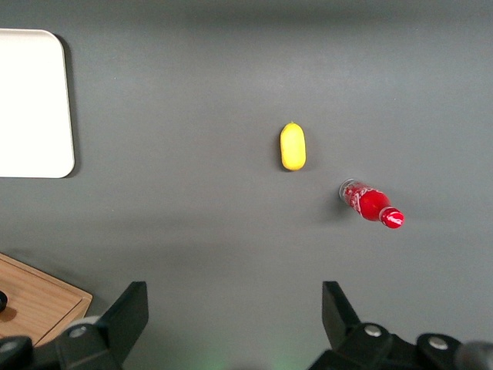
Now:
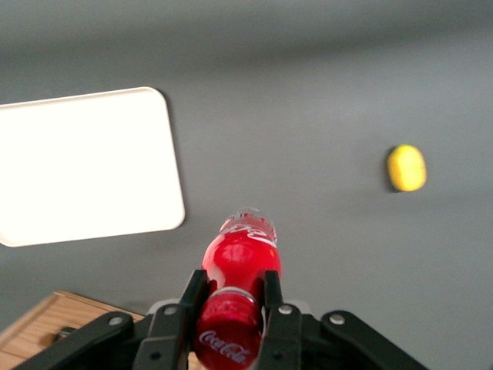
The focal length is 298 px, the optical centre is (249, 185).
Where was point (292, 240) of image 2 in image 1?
[180, 205]
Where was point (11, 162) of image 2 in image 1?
out of view
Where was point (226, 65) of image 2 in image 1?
[126, 21]
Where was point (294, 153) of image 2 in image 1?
[188, 117]
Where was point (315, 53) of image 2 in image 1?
[214, 20]
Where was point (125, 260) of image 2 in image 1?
[12, 204]
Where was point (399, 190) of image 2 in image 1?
[289, 168]
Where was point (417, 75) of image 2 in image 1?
[313, 56]
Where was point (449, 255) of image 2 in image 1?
[335, 239]
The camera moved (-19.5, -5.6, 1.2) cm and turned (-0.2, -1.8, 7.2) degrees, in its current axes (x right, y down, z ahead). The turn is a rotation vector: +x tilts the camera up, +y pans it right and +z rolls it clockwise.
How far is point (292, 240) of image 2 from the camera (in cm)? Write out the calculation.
In image 1: (180, 205)
Lens distortion: small
Without the rotation = (180, 205) rotated by (0.2, 1.8, -7.2) degrees = (193, 212)
Shift in x = 193 - 292 = -99 px
Pixels from centre = 193 - 249 = -56 px
Depth = (focal length · move right - pixels from centre · move ahead) / shift = (298 · (-19.5) - (-56) · 1.2) / (-99) = (-5811 - (-67.2)) / (-99) = -5743.8 / (-99) = 58.0 cm
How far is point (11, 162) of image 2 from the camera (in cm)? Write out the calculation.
In image 1: out of view, so can't triangulate
Estimated depth ≈ 54.1 cm
